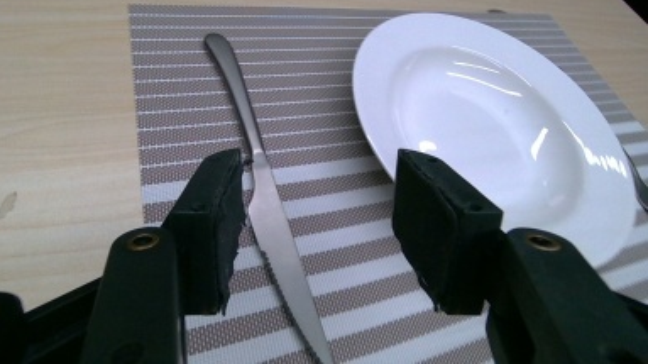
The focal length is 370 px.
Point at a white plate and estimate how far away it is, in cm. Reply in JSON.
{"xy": [464, 97], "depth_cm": 29.7}
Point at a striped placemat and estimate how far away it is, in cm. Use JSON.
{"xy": [295, 44], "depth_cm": 29.2}
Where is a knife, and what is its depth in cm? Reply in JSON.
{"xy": [269, 224], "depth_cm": 21.1}
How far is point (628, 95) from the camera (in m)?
0.376
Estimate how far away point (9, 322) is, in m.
0.058
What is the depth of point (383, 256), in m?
0.218
